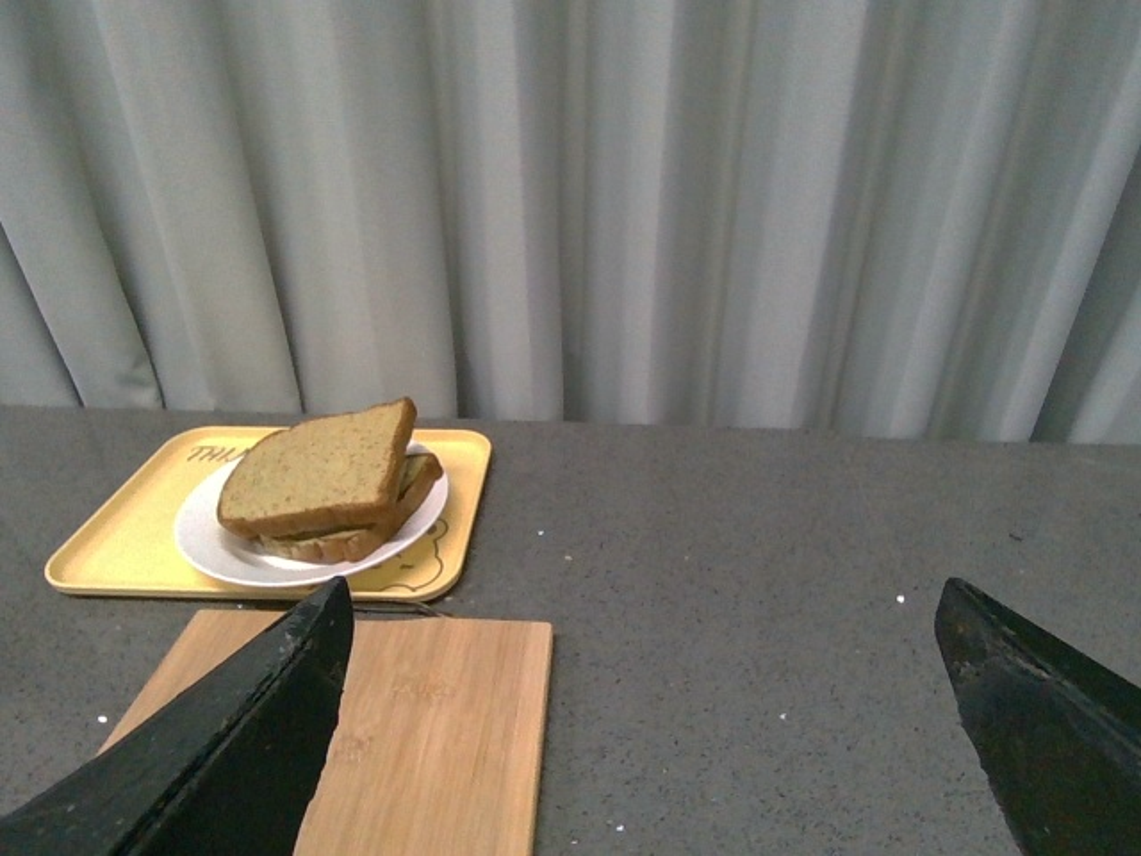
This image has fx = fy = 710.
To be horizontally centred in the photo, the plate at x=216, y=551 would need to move right.
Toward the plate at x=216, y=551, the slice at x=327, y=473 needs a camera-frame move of 8 cm left, 6 cm down and 0 cm forward.
